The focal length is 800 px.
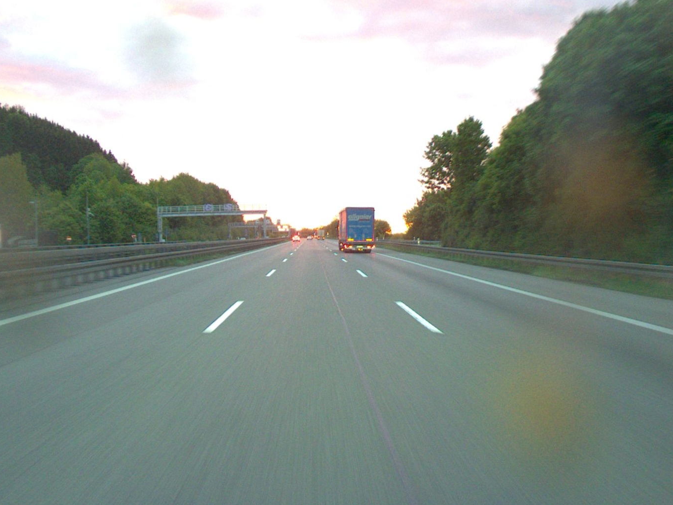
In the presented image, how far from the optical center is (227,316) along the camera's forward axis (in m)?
16.1

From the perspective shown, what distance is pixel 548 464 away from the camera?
5.71 meters

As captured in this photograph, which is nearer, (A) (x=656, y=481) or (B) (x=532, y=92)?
(A) (x=656, y=481)

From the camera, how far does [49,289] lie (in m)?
22.4

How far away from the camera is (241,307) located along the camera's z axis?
18051 mm

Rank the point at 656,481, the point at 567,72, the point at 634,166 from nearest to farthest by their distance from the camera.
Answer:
the point at 656,481 → the point at 634,166 → the point at 567,72

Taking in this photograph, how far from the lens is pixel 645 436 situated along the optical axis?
6.43 m

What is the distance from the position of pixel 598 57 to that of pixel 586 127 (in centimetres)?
292

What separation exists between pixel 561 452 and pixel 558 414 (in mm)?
1328

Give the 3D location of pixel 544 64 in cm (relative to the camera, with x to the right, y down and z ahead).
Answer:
(1189, -1022, 4543)

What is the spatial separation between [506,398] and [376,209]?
64123 mm

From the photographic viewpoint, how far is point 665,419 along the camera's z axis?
6.98 m

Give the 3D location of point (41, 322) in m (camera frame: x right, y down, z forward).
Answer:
(-5.66, 1.28, 15.37)

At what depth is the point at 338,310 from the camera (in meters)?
17.3

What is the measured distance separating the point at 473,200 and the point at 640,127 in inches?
1538

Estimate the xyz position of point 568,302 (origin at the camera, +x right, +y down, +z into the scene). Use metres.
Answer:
(5.51, 1.14, 19.06)

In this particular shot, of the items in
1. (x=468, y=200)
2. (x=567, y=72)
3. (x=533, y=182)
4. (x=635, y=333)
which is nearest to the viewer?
(x=635, y=333)

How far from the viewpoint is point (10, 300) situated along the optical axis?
1990 centimetres

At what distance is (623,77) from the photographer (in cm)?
3193

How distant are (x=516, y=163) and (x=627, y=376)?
43515 mm

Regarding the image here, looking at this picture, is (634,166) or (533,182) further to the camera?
(533,182)

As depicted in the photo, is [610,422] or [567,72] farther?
[567,72]

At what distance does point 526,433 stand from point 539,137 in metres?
41.4
